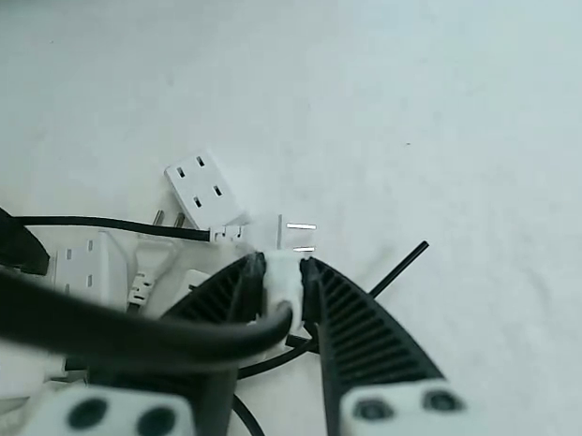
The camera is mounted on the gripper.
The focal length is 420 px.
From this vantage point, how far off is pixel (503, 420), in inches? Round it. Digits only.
7
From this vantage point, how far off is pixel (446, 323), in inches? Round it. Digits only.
8
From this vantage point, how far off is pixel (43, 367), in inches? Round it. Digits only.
8
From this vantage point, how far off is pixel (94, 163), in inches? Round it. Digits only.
11
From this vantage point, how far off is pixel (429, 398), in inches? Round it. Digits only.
3
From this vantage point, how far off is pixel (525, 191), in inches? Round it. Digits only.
9
